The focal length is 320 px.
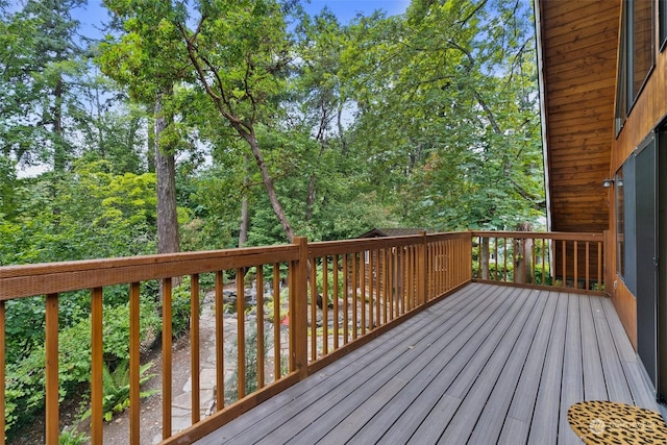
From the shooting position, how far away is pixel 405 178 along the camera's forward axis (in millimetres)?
12930

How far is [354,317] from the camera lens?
2848 mm

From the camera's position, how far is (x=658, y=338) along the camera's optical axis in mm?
2025

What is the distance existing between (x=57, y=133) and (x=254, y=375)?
1474 cm

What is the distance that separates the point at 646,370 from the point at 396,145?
8.49m

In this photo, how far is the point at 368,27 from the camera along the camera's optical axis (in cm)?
957

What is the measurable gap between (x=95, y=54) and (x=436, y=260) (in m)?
17.2

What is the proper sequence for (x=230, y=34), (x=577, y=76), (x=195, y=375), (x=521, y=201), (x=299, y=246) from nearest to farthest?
(x=195, y=375) < (x=299, y=246) < (x=577, y=76) < (x=230, y=34) < (x=521, y=201)

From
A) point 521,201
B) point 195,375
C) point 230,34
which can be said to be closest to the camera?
point 195,375

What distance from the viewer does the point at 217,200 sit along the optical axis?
9703 millimetres

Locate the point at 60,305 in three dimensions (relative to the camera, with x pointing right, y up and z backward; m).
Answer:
(-4.69, -1.43, -5.54)

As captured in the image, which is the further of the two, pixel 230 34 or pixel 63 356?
pixel 230 34

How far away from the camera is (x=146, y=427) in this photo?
435 cm

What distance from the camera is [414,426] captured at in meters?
1.74

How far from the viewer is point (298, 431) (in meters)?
1.69

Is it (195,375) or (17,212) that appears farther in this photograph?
(17,212)

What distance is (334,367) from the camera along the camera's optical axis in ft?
8.09

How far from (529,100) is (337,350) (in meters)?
10.8

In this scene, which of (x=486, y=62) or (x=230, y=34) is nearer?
(x=230, y=34)

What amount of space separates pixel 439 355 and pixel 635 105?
116 inches

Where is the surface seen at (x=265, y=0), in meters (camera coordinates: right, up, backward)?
(-1.52, 4.93, -7.16)

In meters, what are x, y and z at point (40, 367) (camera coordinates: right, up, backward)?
(-4.10, -2.03, -4.50)

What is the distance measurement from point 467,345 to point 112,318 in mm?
6095
